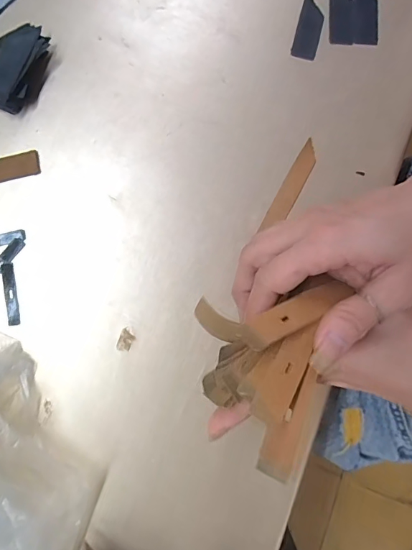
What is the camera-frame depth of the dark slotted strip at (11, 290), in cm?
34.8
